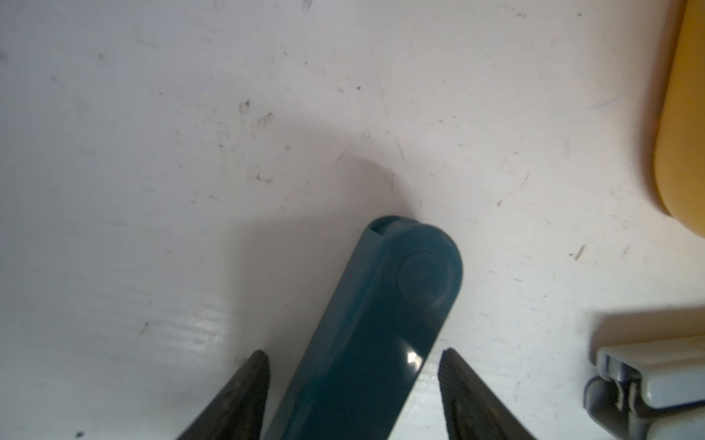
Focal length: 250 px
Input: Does the surface at (637, 362) lie farther from the camera than the surface at (183, 236)? (yes/no)
Output: Yes
Input: Is it the surface at (404, 76) or the surface at (605, 339) that's closer to the camera?
Output: The surface at (404, 76)
Input: What is the distance between the camera and the surface at (532, 287)? A rough figure will do.
Output: 12 cm
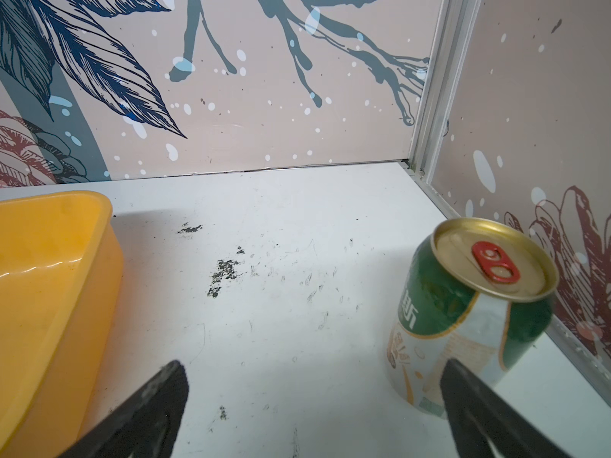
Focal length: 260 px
Input: Is it the surface at (151, 138) or the surface at (274, 351) that's closer to the camera?
Output: The surface at (274, 351)
Input: What is the distance between the camera and the surface at (449, 169)? A rough figure will do.
Output: 43 cm
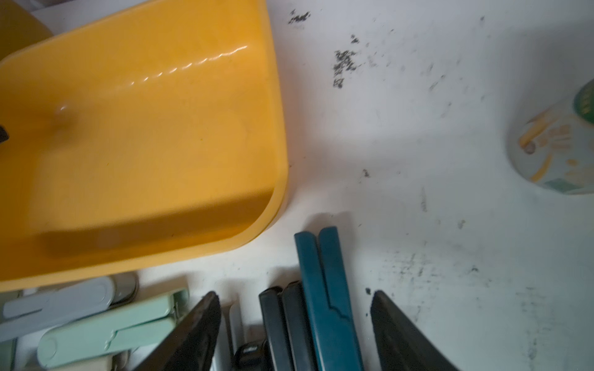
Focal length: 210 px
Input: Is it the surface at (92, 172) or the surface at (344, 122) that's closer to the camera?
Output: The surface at (344, 122)
Input: What is the distance between the camera and the surface at (88, 188)? A rough figure will do.
Output: 26 cm
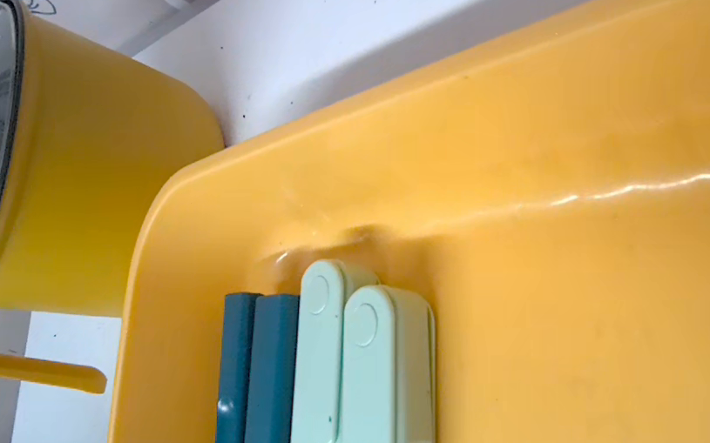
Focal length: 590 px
Input: Is it the surface at (73, 6) or the surface at (234, 124) that's closer to the camera?
Output: The surface at (234, 124)
Input: What is the distance between the camera and the surface at (127, 224)? A rough figure will do.
Output: 36 cm
